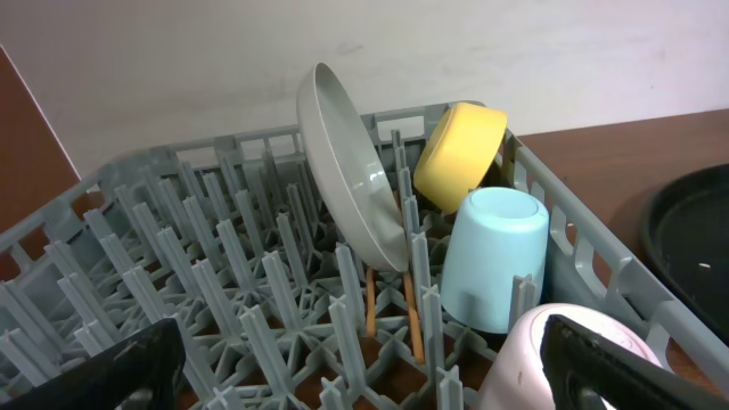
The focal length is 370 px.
<question>Tell me how far into the scene pixel column 664, row 98 sits, measured from the camera.</question>
<answer>56.7 cm</answer>
<question>Looking at this photo, what's the depth of pixel column 66, row 136?</question>
<answer>62.3 cm</answer>
<question>How far into the scene is pixel column 562, row 101, counting from the camera?</question>
<answer>57.3 cm</answer>
<question>If you measured from the camera, would pixel column 80, row 121 or pixel column 141, row 380 be closer?</question>
<answer>Pixel column 141, row 380</answer>
